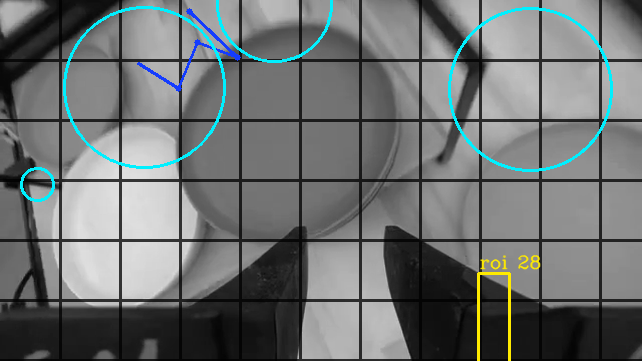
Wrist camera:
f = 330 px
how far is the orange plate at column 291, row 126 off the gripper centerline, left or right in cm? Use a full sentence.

In the left-right direction, the orange plate at column 291, row 126 is displaced from the claw by 3.6 centimeters to the left.

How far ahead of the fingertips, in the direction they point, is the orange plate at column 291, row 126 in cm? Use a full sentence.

The approach depth from the fingertips to the orange plate at column 291, row 126 is about 19.8 centimeters.

